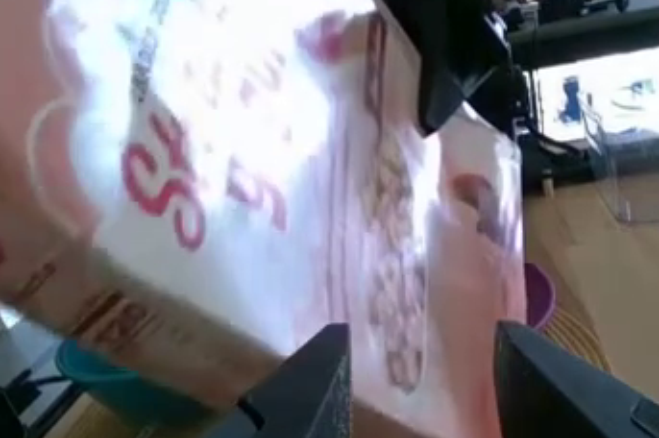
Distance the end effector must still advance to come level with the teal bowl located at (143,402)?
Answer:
That'd be 24 cm.
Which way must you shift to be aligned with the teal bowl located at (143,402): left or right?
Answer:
For the teal bowl located at (143,402), it's left.
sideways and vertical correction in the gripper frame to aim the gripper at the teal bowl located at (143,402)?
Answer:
Move the gripper 15 cm left and 18 cm down.
